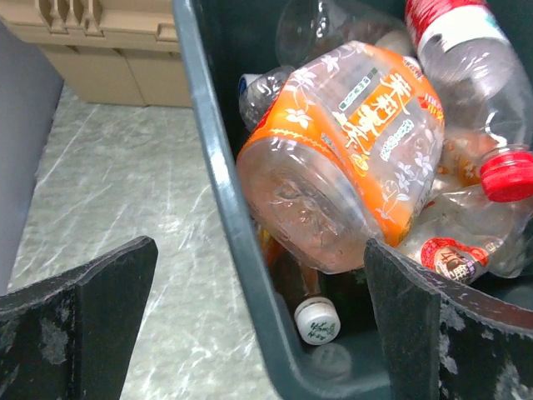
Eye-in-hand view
Do you know how wide the orange-labelled bottle located at (346, 142) is? 107 millimetres
Could you estimate how far the bin located at (213, 150) is from the camera? 153 millimetres
